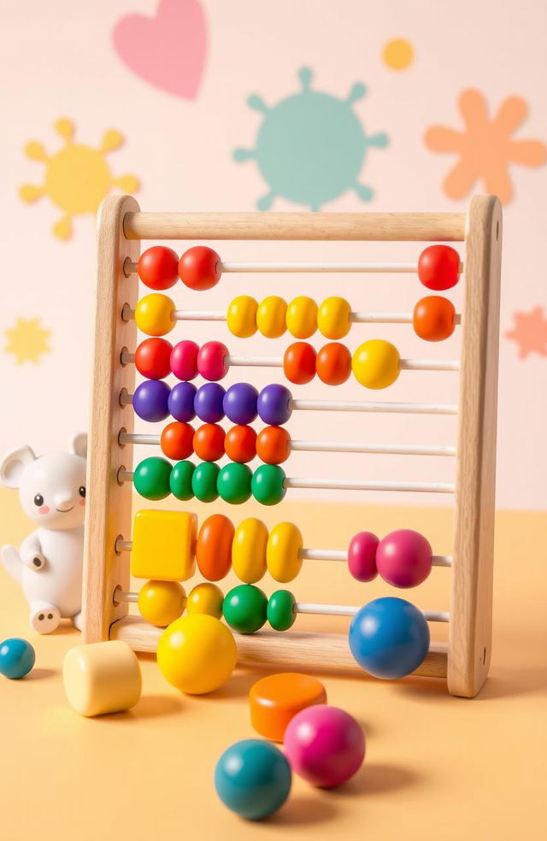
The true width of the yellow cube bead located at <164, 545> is 3.3 centimeters.
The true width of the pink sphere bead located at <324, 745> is 3.5 centimeters.
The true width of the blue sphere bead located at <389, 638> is 3.8 centimeters.
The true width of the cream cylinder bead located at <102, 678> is 3.7 centimeters.
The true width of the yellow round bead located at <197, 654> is 3.8 centimeters.
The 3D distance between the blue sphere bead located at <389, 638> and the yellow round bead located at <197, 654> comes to 9.3 centimeters.
